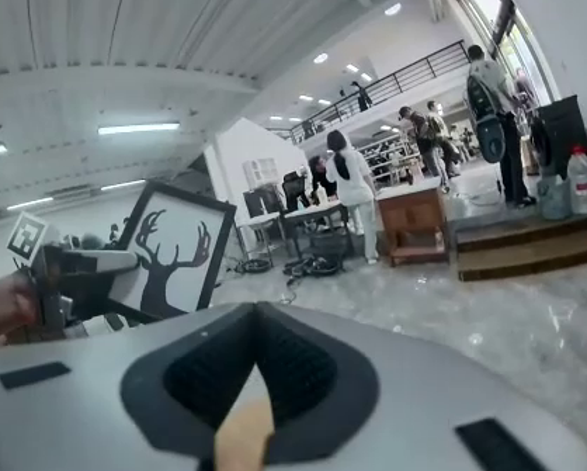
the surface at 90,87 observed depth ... 4.2 ft
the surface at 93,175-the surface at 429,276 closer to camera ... The surface at 429,276
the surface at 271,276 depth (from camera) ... 9.8 ft
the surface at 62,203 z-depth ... 10.6 ft
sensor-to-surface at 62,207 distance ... 10.7 ft
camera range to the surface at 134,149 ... 10.6 ft
